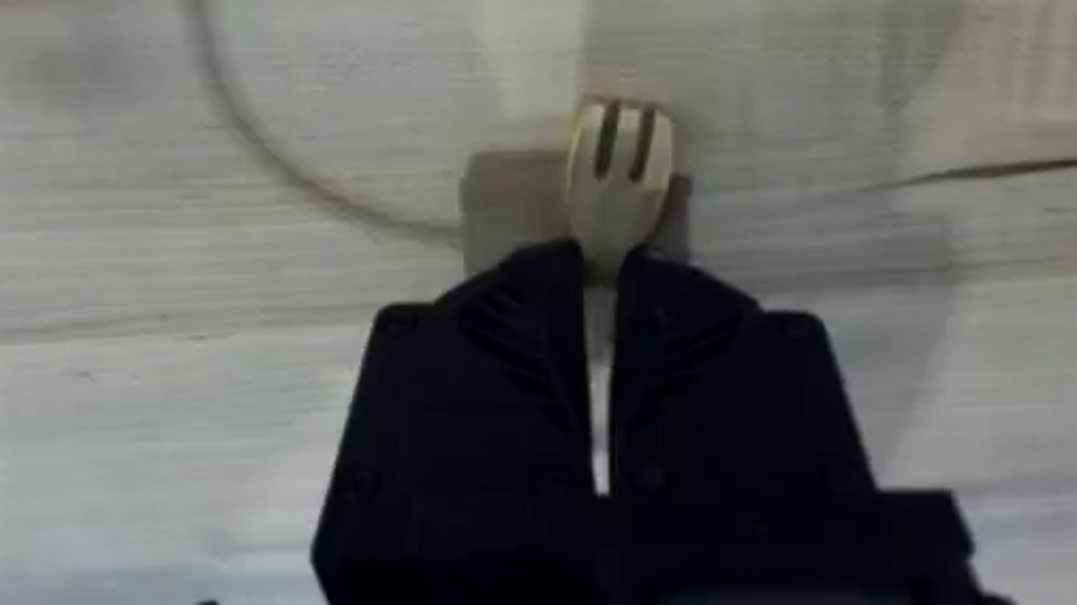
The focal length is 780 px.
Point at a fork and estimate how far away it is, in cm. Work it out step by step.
Location: (618, 176)
Endpoints: (565, 182), (666, 197)
Size in the image = sqrt((666 - 565)^2 + (197 - 182)^2) = 102 px
True size: about 2.7 cm
Distance from the camera = focal length * true size / size in the image = 780 * 2.7 / 102 = 20.6 cm
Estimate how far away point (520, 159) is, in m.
0.195
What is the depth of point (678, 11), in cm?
17.9
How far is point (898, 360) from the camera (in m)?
0.230
